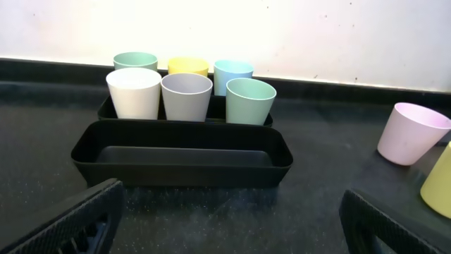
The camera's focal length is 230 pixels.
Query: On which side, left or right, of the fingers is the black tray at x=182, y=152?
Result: Left
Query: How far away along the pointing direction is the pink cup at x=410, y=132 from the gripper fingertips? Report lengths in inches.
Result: 10.2in
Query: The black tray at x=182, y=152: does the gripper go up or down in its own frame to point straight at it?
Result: Down
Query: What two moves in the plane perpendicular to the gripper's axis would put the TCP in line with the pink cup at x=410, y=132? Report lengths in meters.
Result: 0.280m to the right, then 0.091m down
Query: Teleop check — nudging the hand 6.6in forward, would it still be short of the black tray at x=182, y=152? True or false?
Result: True
